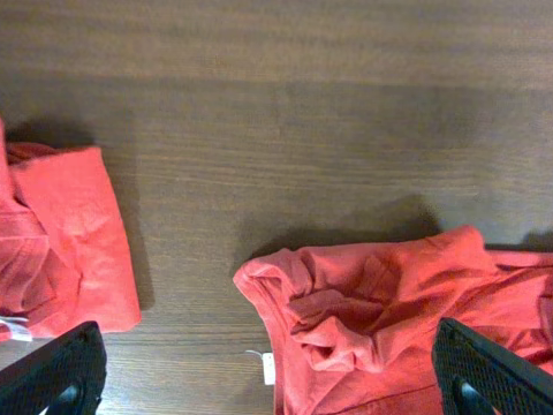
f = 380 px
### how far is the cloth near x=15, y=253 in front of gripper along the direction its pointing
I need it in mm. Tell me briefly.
Looking down the gripper's axis, the fingertips are behind the cloth near x=15, y=253 by 208 mm.

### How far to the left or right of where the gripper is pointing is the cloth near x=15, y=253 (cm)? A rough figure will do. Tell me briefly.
Taken left-right from the claw, the cloth near x=15, y=253 is located 23 cm to the left.

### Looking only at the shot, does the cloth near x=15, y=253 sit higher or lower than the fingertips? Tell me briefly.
The cloth near x=15, y=253 is higher in the shot.

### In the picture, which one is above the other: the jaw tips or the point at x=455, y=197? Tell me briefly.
In the picture, the point at x=455, y=197 is above the jaw tips.

